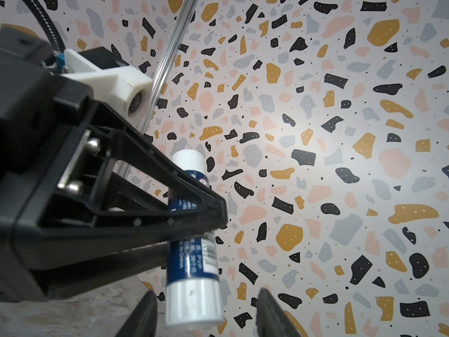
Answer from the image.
the glue stick distance from lens - 8.3 cm.
lateral move to align with the glue stick - Left: 0.4 cm.
